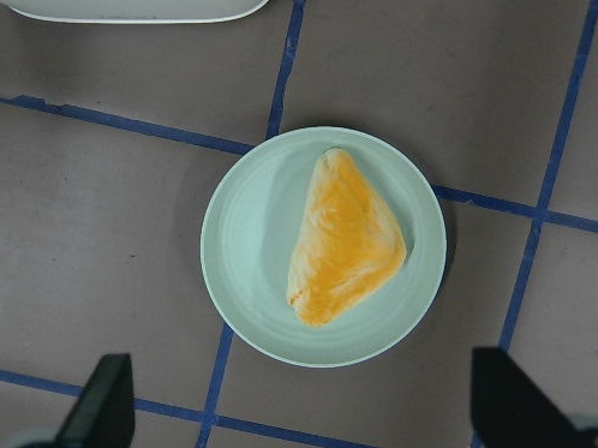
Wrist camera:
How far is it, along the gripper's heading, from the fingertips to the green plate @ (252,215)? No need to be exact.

30 cm.

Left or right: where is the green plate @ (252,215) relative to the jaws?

Left.

